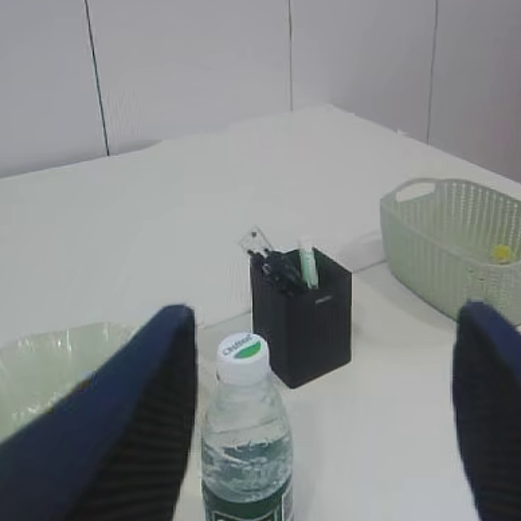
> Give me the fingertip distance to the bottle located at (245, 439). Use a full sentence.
Right now, the bottle located at (245, 439) is 32.3 cm from the gripper tips.
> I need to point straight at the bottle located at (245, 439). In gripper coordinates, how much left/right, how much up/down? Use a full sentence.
Move the gripper 4.6 cm to the left and 22.8 cm down.
